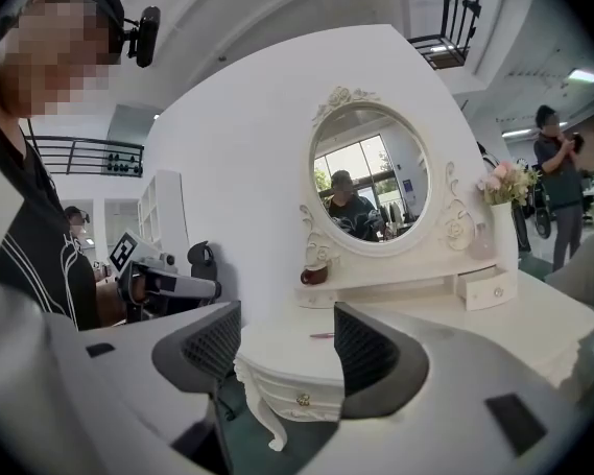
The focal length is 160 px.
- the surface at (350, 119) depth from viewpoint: 562 millimetres.
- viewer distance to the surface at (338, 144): 607 millimetres.
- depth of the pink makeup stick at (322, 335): 403 millimetres.
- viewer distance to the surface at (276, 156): 760 millimetres.
